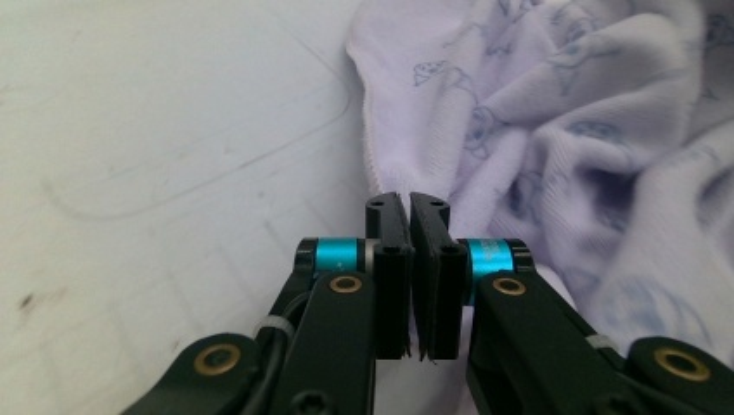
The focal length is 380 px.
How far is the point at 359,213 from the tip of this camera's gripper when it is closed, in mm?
48

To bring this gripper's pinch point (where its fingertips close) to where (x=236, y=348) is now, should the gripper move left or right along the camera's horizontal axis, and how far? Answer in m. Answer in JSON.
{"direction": "left", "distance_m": 0.030}

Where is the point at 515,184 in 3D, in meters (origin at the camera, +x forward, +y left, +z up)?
(0.152, -0.060, 0.009)

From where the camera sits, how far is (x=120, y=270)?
134 millimetres

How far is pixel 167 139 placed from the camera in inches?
6.80

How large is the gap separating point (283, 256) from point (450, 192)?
0.07 m

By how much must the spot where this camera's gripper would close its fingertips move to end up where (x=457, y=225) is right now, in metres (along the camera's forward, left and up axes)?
(0.026, -0.024, 0.001)

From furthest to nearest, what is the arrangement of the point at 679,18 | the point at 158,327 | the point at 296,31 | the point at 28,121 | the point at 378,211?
the point at 296,31
the point at 28,121
the point at 679,18
the point at 158,327
the point at 378,211

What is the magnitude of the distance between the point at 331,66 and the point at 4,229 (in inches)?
6.53

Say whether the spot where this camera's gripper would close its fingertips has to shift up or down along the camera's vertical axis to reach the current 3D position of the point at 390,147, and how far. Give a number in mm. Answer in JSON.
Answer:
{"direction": "up", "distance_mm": 33}

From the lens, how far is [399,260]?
79mm

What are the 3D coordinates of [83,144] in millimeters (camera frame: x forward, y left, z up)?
(166, 126, 28)

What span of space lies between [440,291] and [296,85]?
0.530 ft

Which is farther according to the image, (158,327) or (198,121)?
(198,121)

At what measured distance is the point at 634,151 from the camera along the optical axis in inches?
5.42

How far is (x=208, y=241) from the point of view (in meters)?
0.14

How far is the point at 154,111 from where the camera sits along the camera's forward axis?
18.2 cm

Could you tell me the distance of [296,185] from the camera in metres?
0.17

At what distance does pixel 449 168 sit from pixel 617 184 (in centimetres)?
6.0

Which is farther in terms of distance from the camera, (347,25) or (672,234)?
(347,25)

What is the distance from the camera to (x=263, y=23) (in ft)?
0.78

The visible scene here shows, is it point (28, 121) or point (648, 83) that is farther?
point (28, 121)

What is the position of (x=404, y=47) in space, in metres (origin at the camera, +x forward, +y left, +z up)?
(0.208, -0.020, 0.089)

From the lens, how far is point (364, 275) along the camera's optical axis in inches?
2.92

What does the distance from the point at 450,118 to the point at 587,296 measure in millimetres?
87

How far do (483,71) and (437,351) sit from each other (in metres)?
0.14

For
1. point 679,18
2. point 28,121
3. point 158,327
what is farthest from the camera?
point 28,121
